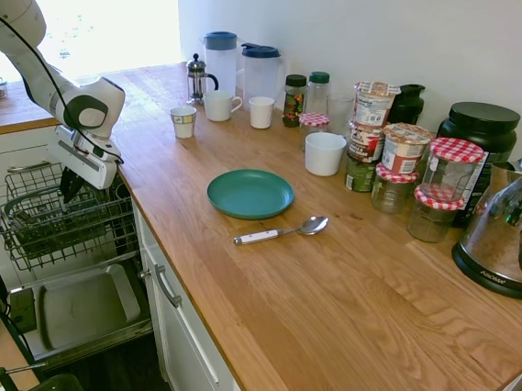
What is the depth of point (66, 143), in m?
0.93
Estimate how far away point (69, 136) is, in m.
0.92
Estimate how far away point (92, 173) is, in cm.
91.0
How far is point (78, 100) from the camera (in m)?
0.77
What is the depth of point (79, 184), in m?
0.95
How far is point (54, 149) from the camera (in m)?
0.94
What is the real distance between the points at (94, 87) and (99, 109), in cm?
5.3
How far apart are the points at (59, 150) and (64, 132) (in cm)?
4.8
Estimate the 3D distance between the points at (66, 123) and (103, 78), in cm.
14.6
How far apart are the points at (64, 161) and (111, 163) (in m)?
0.13
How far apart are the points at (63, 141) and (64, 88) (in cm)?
19.2
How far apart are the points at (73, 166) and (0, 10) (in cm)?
43.8
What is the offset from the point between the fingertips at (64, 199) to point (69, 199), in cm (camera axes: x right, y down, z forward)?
1.5, 0.0, -0.7
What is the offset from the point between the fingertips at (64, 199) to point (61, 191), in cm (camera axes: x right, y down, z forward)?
-0.1, -2.2, -1.4
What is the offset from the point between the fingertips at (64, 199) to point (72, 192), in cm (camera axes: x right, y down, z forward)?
3.0, -2.0, -2.4
